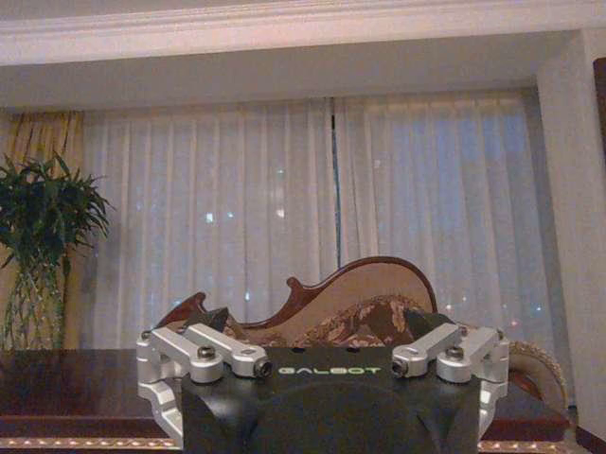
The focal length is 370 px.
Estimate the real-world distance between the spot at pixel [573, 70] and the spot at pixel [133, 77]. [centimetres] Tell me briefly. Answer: Approximately 264 cm.
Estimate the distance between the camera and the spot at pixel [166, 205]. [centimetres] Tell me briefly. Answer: 296 cm.
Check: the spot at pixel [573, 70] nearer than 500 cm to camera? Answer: Yes.
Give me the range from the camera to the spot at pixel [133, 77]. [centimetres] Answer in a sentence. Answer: I'd say 241 cm.
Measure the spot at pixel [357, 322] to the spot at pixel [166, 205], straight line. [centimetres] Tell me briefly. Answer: Approximately 186 cm.
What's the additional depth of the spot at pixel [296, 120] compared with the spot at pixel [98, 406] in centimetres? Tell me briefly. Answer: 244 cm farther.
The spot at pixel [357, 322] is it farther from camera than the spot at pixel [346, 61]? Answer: No.
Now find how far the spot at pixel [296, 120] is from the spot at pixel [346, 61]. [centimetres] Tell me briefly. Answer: Approximately 80 cm.
